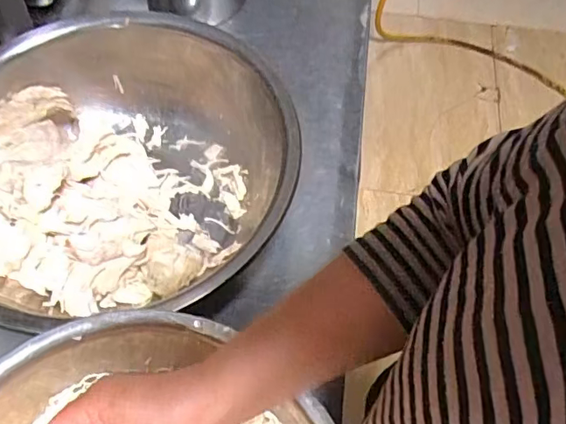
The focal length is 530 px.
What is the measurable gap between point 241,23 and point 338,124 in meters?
0.22

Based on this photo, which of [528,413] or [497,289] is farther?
[497,289]

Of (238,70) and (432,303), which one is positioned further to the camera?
(238,70)

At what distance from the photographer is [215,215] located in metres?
0.61

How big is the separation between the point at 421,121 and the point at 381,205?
31.6 cm

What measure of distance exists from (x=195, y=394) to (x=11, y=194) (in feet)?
1.11

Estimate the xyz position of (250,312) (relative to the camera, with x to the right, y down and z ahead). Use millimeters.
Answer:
(-34, 105, 548)

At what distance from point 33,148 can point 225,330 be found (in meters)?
0.32

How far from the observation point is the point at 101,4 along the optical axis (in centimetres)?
82.4

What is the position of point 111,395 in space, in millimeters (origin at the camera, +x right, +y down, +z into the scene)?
(-107, 115, 324)

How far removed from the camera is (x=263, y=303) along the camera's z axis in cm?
55.5

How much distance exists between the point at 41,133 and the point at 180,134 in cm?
16.0

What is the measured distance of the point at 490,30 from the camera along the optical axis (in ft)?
6.87

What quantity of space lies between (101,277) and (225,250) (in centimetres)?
13.0

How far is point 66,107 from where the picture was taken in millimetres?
596

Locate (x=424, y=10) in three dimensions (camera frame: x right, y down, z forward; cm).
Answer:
(53.0, -75.7, 198.8)

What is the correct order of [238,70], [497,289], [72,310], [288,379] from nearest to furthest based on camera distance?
[497,289] → [288,379] → [72,310] → [238,70]

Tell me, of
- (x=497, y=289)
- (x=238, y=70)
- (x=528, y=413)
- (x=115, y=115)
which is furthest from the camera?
(x=115, y=115)

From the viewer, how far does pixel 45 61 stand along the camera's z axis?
0.60 m

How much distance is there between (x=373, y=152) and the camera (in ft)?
5.50

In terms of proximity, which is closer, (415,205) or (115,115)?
(415,205)

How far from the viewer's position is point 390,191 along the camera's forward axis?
1.71m

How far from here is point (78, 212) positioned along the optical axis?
0.53m
